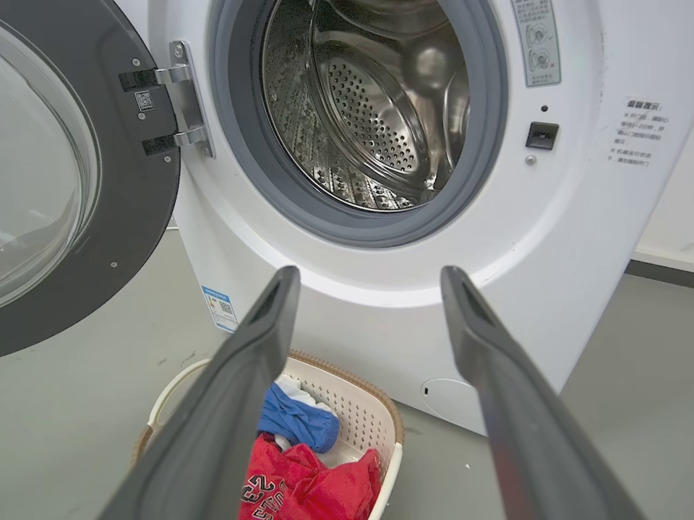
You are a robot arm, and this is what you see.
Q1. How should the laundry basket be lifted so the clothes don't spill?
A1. Hold it firmly by the rim and keep it level.

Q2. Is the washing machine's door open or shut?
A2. The washing machine's door is open.

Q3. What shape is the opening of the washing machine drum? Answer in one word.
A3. Round

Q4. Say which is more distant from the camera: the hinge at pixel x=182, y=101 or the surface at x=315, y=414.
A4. The surface at x=315, y=414

